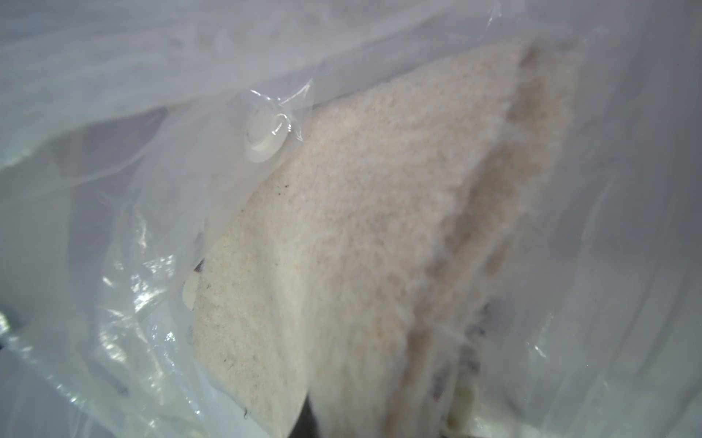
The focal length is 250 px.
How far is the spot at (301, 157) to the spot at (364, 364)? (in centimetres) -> 8.4
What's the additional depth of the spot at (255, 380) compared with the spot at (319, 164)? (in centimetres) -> 3.5
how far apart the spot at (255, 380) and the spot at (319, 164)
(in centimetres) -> 12.3
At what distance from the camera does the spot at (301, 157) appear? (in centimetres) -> 11.6
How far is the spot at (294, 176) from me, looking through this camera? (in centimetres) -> 11.7
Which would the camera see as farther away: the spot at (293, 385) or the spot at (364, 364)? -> spot at (293, 385)
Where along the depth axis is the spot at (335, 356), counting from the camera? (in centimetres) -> 9.3
